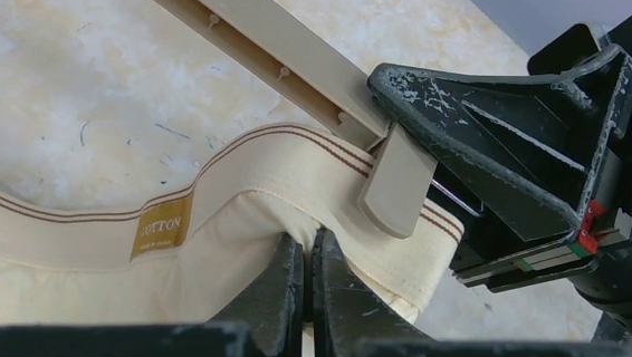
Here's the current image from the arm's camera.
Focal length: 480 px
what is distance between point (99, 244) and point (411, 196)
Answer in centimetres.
20.1
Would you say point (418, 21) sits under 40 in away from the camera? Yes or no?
yes
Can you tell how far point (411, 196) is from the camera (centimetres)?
15.0
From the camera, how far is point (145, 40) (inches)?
13.7
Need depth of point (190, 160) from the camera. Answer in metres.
0.321
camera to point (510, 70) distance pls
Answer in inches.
19.8
